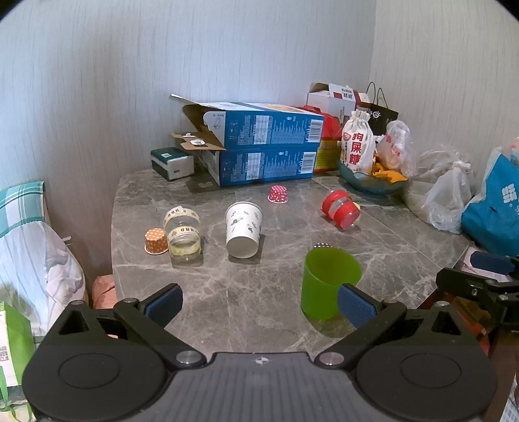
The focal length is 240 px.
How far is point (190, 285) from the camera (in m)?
0.339
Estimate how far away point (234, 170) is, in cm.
60.8
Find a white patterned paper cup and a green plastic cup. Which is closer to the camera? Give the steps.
White patterned paper cup: pixel (244, 217), depth ≈ 39.5 cm
Green plastic cup: pixel (328, 267), depth ≈ 30.8 cm
Depths: 30.8 < 39.5
Answer: green plastic cup
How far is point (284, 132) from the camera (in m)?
0.604
